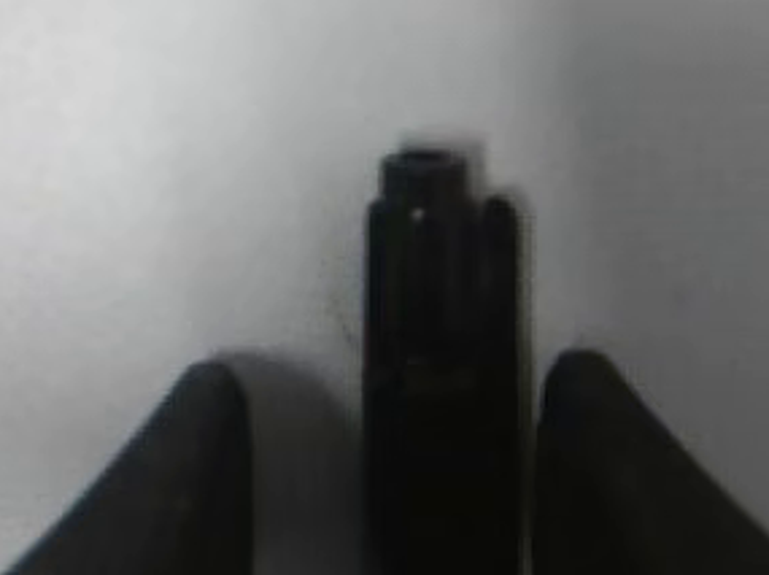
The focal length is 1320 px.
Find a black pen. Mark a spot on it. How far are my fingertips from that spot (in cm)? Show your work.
Where the fingertips would meet: at (399, 463), depth ≈ 12.1 cm
Black pen: at (441, 247), depth ≈ 10.7 cm
Ahead = object depth − fingertip depth = 10.7 − 12.1 = -1.4 cm
Right of the fingertips ≈ 0.3 cm
Down from the fingertips ≈ -2.0 cm
Straight-line distance = √(ahead² + right² + down²) = √((-1.4)² + 0.3² + (-2.0)²) = 2.5 cm
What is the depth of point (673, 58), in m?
0.114
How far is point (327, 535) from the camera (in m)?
0.122
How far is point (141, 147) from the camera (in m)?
0.113
